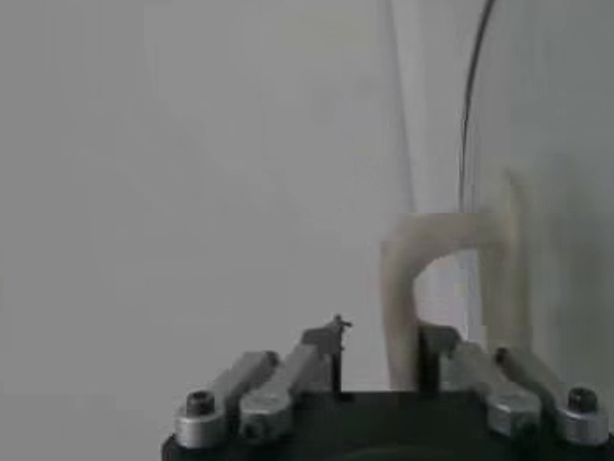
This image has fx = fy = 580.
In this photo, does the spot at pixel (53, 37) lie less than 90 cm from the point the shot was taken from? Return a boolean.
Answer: True
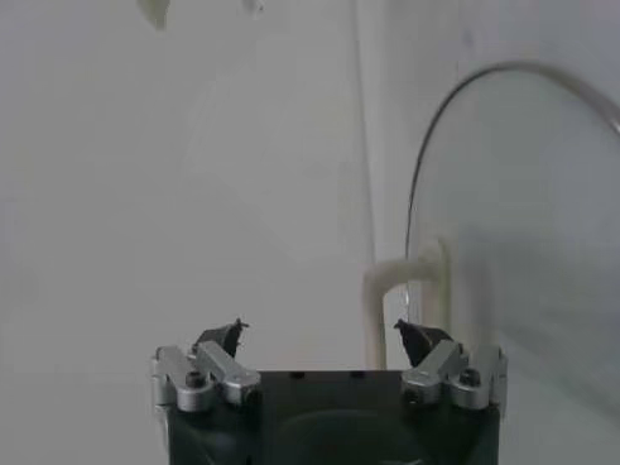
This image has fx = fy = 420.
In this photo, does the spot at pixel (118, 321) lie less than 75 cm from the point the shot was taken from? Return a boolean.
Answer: True
